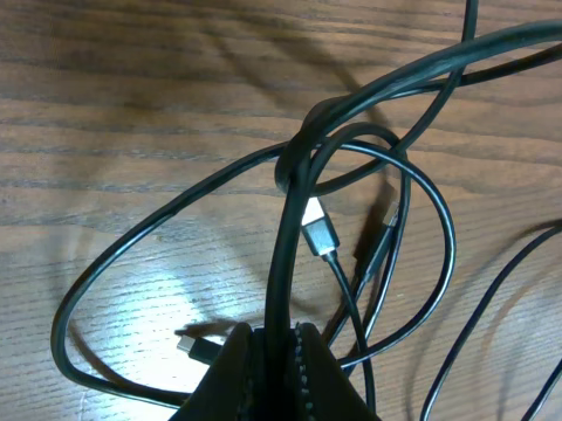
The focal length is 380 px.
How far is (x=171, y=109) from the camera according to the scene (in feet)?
0.52

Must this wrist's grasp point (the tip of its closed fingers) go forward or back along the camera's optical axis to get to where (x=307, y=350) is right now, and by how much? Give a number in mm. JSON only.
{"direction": "back", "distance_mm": 17}

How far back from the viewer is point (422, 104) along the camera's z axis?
20.1 cm

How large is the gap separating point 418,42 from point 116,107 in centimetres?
14.8

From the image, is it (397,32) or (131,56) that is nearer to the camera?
(131,56)

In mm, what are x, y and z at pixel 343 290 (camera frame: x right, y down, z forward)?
(32, 41, 196)

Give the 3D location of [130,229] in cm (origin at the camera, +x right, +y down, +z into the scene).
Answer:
(-6.4, 0.8, 16.1)

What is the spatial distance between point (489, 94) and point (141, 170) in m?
0.19

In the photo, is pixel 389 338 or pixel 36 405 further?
pixel 389 338

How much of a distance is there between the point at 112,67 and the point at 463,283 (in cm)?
22.5

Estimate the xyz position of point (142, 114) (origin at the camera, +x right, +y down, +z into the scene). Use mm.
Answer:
(-57, -39, 154)

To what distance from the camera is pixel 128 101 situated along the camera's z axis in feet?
0.50

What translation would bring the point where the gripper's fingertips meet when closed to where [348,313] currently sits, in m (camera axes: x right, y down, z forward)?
(0.038, 0.022, 0.111)

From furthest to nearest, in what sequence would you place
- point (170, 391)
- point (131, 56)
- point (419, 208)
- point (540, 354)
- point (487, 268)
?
1. point (540, 354)
2. point (487, 268)
3. point (419, 208)
4. point (170, 391)
5. point (131, 56)

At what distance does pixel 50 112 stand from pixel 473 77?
206 mm

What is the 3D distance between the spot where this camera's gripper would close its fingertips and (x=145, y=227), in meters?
0.09

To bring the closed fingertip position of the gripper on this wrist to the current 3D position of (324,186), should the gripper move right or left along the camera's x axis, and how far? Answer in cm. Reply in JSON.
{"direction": "right", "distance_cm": 2.4}

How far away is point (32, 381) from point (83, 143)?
0.10 m

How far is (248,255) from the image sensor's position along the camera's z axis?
183mm

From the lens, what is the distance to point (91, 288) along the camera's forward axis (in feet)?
0.53

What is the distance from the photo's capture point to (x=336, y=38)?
177 millimetres

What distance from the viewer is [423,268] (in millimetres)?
223

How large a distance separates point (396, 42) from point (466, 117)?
6.1cm

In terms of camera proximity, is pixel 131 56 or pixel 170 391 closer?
pixel 131 56

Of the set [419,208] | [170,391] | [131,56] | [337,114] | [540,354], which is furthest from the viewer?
[540,354]

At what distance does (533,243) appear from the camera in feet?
0.82

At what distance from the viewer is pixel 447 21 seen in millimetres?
196
